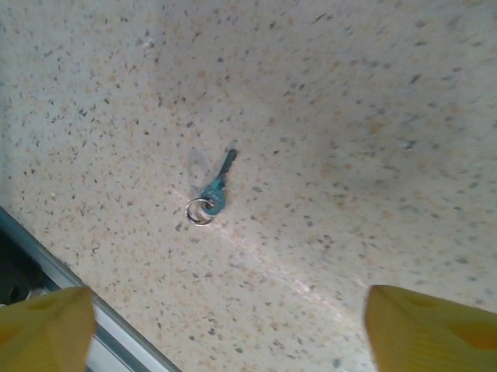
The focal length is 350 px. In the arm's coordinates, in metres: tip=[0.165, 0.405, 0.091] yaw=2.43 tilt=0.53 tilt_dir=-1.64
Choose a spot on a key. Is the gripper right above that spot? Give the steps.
Key: at (215, 191)
Where the gripper would land: (283, 239)
Gap right in the picture ≈ -0.033 m
Gap up in the picture ≈ 0.023 m
Picture right, in the arm's axes = (cos(yaw), sin(yaw)) = (cos(2.43), sin(2.43)) = (-0.757, 0.653)
Picture up, in the arm's axes = (-sin(yaw), cos(yaw)) = (-0.653, -0.757)
Move = gap right · picture right + gap up · picture up = -0.033 · (-0.757, 0.653) + 0.023 · (-0.653, -0.757) = (0.010, -0.039) m
New position = tip + move = (0.165, 0.405) + (0.010, -0.039) = (0.175, 0.366) m
Length of the move = √(0.010² + (-0.039)²) = 0.040 m
Lined up (within 0.02 m)? 0.040 ≥ 0.02, so no
